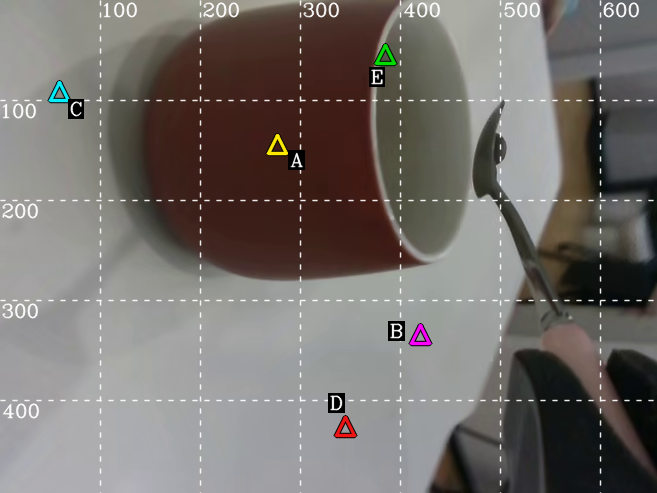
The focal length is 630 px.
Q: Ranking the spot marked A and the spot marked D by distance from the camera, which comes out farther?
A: The spot marked D
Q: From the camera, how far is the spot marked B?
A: About 404mm
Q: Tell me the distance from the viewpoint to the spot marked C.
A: About 187mm
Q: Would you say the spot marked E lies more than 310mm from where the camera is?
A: No
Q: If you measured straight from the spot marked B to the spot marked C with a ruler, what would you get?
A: About 275mm
